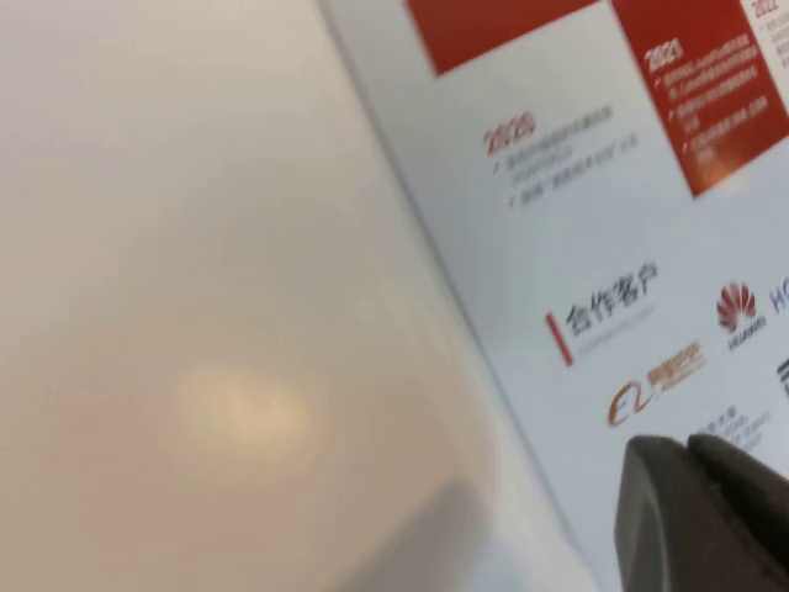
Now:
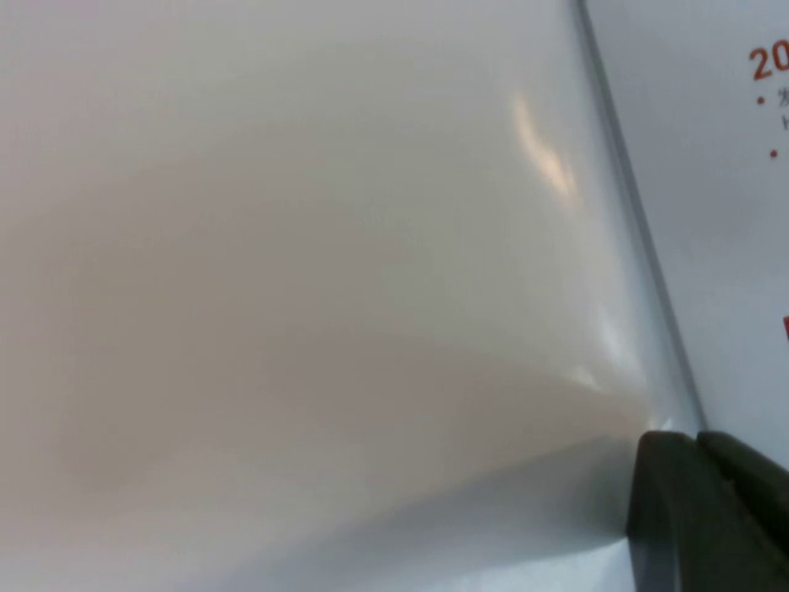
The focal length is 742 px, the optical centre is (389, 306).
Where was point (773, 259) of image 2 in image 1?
[497, 330]
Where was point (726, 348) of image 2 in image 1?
[483, 391]
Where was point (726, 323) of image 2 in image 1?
[480, 375]
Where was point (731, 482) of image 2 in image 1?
on the gripper
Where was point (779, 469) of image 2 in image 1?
on the gripper
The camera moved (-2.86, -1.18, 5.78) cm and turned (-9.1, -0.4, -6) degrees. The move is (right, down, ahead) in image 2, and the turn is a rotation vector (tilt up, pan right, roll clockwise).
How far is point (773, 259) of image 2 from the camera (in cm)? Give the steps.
Match in image 1: (497, 330)
Lens distortion: small
Corrected for the turn = (497, 330) rotated by (9.1, 0.4, 6) degrees = (506, 223)
Disparity in x = 506 − 773 = -267 px
Pixels from centre = 506 − 389 = 117 px
Depth = (focal length × move right − pixels from centre × move ahead) / disparity = (742 × (-2.86) − 117 × 5.78) / (-267) = (-2122.12 − 676.26) / (-267) = -2798.38 / (-267) = 10.5 cm
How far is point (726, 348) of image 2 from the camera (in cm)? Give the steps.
Match in image 1: (483, 391)
Lens distortion: small
Corrected for the turn = (483, 391) rotated by (9.1, 0.4, 6) degrees = (484, 283)
Disparity in x = 484 − 726 = -242 px
Pixels from centre = 484 − 389 = 95 px
Depth = (focal length × move right − pixels from centre × move ahead) / disparity = (742 × (-2.86) − 95 × 5.78) / (-242) = (-2122.12 − 549.1) / (-242) = -2671.22 / (-242) = 11.0 cm
